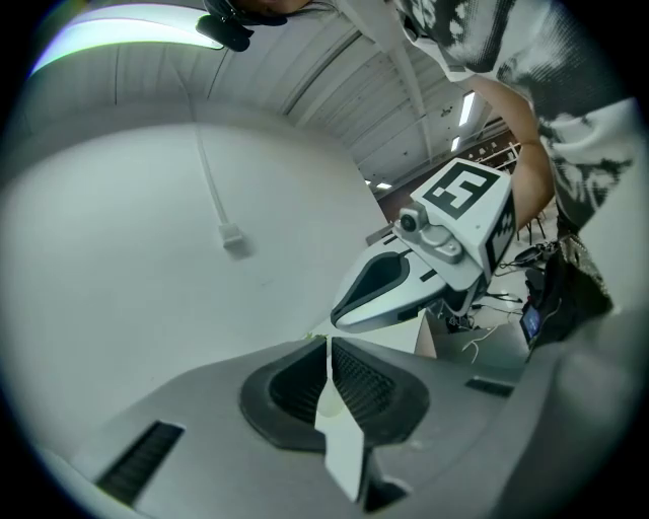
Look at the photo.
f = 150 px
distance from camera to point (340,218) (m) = 1.275
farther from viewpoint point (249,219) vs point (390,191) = point (390,191)
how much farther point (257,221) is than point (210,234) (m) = 0.174
